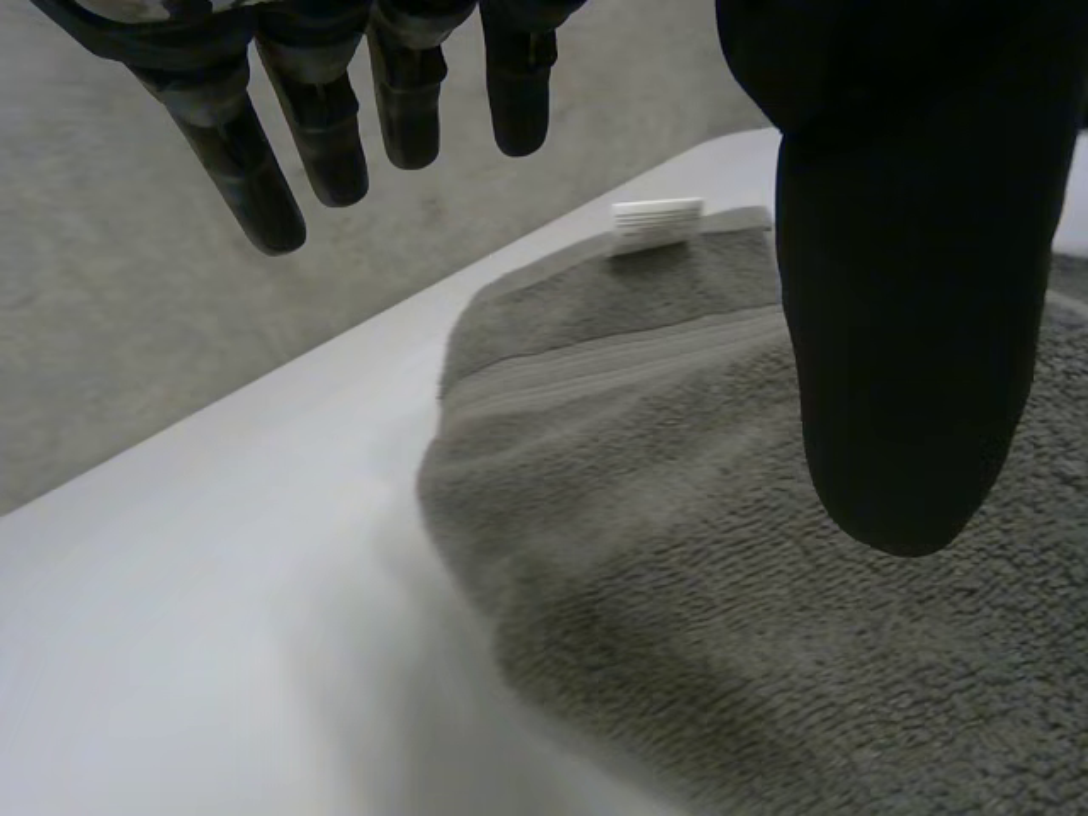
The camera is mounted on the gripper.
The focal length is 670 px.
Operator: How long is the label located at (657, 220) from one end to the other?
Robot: 0.046 meters
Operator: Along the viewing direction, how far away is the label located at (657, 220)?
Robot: 0.332 meters
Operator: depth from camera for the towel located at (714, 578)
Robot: 0.189 meters
